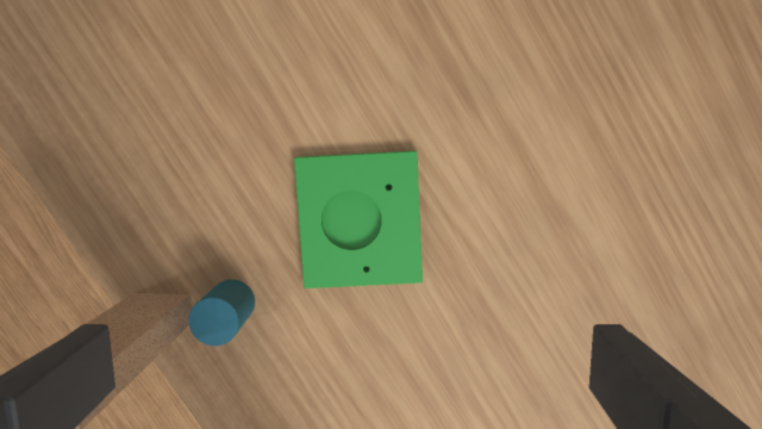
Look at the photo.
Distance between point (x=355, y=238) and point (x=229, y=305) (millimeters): 84
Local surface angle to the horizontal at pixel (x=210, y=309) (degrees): 0
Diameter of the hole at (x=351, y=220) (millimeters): 37
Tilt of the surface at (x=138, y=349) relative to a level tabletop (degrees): 90
